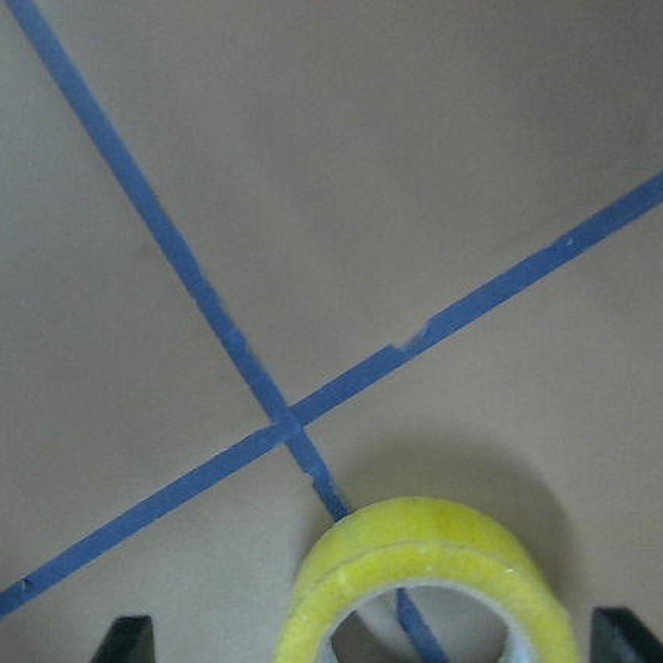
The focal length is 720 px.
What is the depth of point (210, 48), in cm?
28.1
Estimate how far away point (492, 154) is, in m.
0.277
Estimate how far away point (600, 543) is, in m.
0.295
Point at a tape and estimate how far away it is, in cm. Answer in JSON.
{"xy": [398, 543], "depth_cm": 25.7}
